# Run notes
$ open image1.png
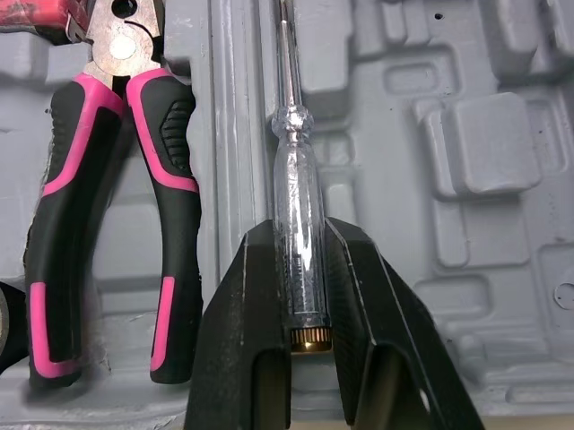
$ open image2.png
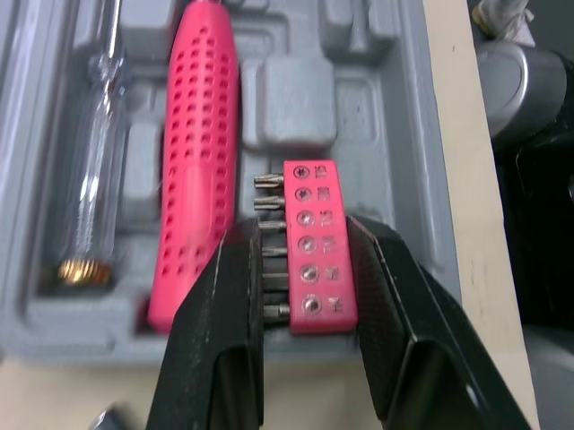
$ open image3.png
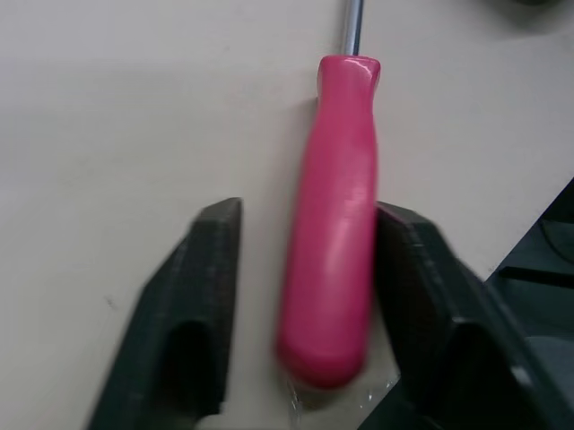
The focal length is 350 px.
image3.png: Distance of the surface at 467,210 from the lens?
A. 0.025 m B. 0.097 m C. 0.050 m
B
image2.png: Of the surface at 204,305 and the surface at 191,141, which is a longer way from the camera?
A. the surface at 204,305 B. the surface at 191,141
B
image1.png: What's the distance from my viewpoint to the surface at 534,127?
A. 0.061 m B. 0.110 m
B
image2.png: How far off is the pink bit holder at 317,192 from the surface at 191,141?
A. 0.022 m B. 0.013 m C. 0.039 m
C
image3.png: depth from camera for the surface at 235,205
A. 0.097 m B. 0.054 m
A
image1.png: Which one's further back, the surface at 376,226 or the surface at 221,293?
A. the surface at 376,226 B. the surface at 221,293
A
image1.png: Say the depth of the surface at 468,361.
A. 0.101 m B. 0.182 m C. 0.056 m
A
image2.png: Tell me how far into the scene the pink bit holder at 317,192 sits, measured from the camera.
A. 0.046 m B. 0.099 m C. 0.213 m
B
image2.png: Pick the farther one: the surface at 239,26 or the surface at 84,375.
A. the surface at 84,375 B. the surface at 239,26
B
